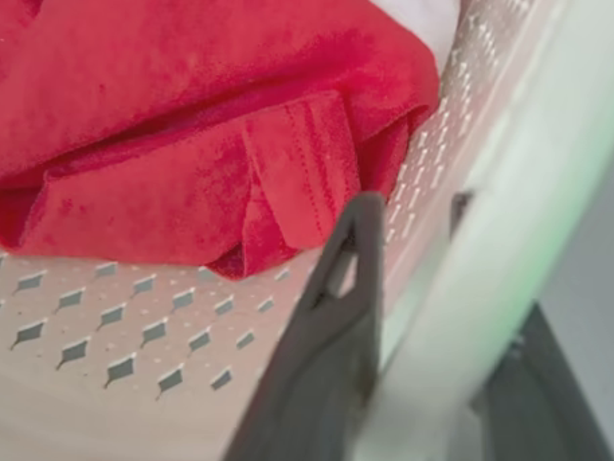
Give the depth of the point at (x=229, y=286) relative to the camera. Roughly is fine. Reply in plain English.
From where the picture was taken, the point at (x=229, y=286) is about 216mm away.
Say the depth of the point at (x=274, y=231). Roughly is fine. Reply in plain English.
The distance from the camera to the point at (x=274, y=231) is 209mm.
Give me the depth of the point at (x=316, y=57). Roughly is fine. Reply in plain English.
Seen from the camera, the point at (x=316, y=57) lies at a depth of 189mm.
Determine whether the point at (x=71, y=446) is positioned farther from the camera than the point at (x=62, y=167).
no
